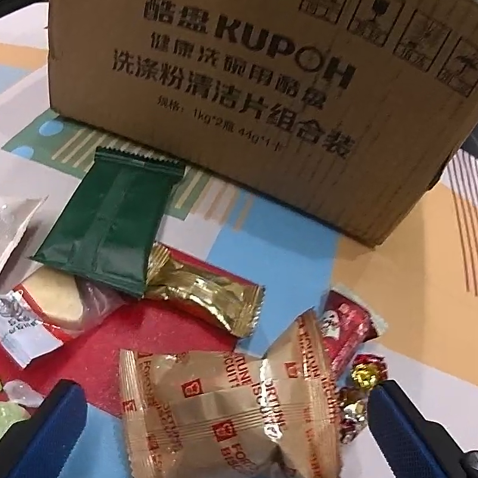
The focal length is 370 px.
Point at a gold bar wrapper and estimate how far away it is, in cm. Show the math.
Location: (204, 297)
Edges: (148, 268), (259, 316)
Size in the image = √((259 - 148)² + (316 - 268)²) = 121 px
Physical size ≈ 5.4 cm
Distance = focal length × physical size / size in the image = 370 × 5.4 / 121 = 16.5 cm
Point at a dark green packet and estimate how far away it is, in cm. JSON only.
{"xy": [115, 222], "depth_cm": 16.5}
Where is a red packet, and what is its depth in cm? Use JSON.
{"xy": [347, 331], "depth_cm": 15.7}
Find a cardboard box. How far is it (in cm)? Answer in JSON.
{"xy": [270, 62], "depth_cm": 14.7}
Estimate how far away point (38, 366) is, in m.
0.14
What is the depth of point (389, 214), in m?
0.19
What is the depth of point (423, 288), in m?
0.21
